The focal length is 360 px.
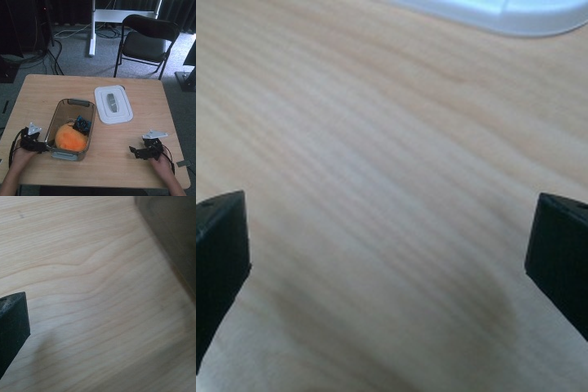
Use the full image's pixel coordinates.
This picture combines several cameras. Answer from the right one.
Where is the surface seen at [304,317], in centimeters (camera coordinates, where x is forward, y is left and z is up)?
(10.7, 2.7, -3.7)

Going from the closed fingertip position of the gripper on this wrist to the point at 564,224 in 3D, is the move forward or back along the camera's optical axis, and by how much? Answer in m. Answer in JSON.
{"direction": "back", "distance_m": 0.031}

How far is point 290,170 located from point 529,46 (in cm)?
12.2

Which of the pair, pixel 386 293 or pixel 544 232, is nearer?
pixel 544 232

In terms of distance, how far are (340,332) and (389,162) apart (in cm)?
6.3

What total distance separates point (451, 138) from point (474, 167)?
1.5 centimetres

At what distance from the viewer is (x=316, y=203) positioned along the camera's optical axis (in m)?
0.125

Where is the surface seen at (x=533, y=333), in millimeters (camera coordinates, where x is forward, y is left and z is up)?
(109, -41, -40)

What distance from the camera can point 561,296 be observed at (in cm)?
8.3

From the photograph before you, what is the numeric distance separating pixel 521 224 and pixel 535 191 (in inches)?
0.56

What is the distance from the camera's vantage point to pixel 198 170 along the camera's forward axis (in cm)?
12.9

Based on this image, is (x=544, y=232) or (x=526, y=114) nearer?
(x=544, y=232)

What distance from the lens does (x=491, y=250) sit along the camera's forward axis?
12.0 cm

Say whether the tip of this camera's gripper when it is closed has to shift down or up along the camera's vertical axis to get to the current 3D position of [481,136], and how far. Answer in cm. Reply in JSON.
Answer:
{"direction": "up", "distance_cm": 3.0}

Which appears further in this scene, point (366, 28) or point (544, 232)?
point (366, 28)

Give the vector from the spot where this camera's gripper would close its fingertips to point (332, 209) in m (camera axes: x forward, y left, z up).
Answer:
(0.011, 0.017, 0.002)

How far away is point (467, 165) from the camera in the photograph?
0.135 meters

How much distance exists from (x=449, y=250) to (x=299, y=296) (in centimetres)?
5.1

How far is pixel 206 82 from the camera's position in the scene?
0.150 metres

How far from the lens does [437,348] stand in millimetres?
105

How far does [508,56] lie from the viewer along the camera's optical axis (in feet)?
0.538

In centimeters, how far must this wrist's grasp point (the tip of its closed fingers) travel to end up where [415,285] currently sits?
2.4

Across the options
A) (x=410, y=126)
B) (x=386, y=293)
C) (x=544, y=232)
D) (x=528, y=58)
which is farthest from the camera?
(x=528, y=58)

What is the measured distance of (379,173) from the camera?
13.2cm

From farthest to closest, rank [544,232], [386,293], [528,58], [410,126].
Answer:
[528,58]
[410,126]
[386,293]
[544,232]

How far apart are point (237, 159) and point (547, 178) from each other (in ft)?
0.380

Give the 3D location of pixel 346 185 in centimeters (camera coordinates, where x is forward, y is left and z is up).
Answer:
(12.9, 1.7, 0.4)
